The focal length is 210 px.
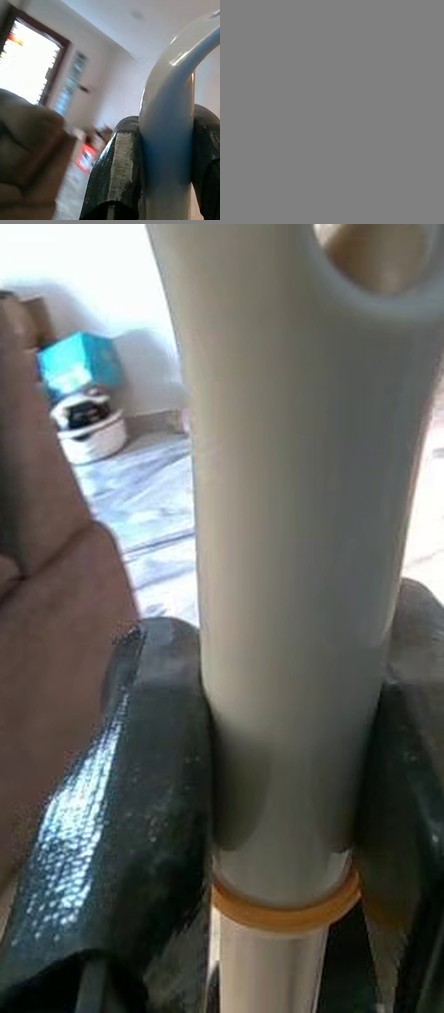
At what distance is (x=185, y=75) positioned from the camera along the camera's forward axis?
6.4 centimetres

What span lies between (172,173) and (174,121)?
0.022 m

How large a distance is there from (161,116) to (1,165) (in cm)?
100.1

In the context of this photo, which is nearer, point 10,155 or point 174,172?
point 174,172

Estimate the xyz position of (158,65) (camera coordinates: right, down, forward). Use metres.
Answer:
(0.018, -0.016, 0.073)

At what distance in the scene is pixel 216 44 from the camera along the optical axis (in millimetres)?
63

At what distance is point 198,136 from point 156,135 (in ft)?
0.046

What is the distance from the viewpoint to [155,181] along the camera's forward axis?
0.080m

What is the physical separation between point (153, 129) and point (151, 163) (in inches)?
0.58

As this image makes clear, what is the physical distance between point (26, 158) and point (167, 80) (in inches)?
37.87

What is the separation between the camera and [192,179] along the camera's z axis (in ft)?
0.235

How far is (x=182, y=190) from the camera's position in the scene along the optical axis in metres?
0.080

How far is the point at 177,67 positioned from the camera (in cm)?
6.4

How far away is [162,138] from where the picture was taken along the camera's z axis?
0.231 ft

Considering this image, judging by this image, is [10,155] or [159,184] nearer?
[159,184]

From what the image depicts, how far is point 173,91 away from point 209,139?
19mm

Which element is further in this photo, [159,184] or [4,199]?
[4,199]

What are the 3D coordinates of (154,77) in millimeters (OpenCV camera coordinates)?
(16, -12, 72)

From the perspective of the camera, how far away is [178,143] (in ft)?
0.231

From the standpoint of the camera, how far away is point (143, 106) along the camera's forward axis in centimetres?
7.4

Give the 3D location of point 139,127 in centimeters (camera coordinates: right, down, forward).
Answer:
(1.1, 0.7, 7.6)
